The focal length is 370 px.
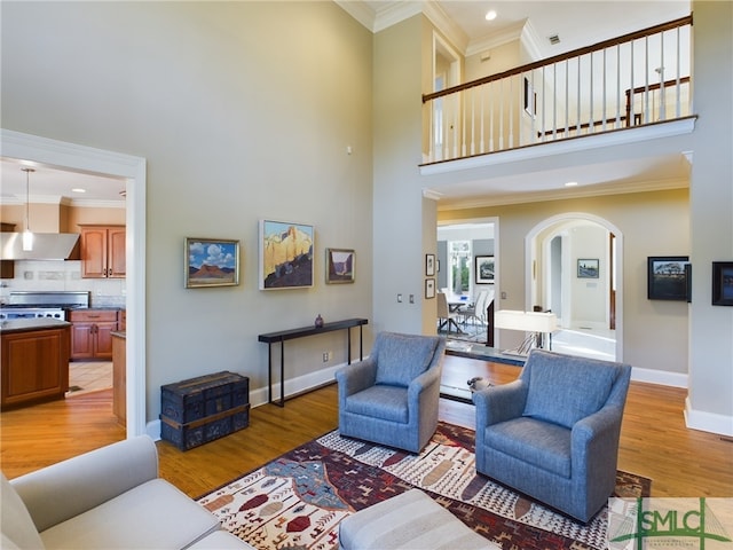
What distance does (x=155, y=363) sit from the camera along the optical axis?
3.28 metres

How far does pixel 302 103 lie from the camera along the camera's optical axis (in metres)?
4.67

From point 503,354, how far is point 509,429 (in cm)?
191

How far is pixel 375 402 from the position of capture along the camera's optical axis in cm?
316

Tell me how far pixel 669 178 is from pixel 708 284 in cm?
192

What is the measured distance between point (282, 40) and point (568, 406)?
4.81m

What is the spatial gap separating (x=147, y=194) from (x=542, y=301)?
7681 mm

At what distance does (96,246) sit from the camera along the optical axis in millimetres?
6871

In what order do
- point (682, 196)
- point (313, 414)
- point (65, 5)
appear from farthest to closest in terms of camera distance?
1. point (682, 196)
2. point (313, 414)
3. point (65, 5)

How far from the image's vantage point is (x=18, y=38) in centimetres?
255

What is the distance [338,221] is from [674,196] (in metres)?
4.58

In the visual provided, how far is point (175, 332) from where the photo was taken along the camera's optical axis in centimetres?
342

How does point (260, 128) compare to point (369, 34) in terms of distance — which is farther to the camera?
point (369, 34)

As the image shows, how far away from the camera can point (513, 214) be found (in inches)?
252

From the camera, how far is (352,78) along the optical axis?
5453 mm

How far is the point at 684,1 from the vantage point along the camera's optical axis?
5355 mm

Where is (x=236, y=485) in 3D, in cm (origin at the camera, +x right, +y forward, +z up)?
(-92, 260, -149)

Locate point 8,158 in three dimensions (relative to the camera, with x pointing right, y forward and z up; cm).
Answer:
(-245, 251, 80)

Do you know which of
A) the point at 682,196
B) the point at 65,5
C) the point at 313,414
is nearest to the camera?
the point at 65,5

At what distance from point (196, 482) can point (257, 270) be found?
216 centimetres

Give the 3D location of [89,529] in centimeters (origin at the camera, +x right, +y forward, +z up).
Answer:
(-111, 148, -102)

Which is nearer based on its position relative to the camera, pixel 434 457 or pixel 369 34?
pixel 434 457

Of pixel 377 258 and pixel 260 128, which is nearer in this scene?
pixel 260 128
